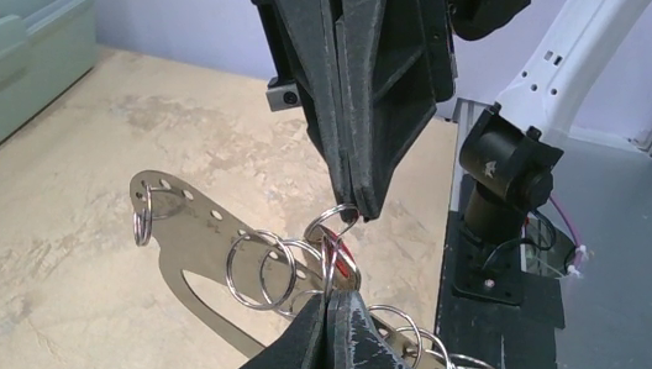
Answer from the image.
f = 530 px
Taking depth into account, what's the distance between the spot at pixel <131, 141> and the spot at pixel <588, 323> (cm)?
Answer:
55.7 cm
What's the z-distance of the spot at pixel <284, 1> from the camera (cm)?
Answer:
16.7 cm
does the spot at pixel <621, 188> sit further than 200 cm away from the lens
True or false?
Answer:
False
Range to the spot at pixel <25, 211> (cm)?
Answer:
56.0 cm
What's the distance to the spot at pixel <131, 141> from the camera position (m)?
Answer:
0.670 m
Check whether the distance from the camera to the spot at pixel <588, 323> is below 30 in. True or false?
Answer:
True
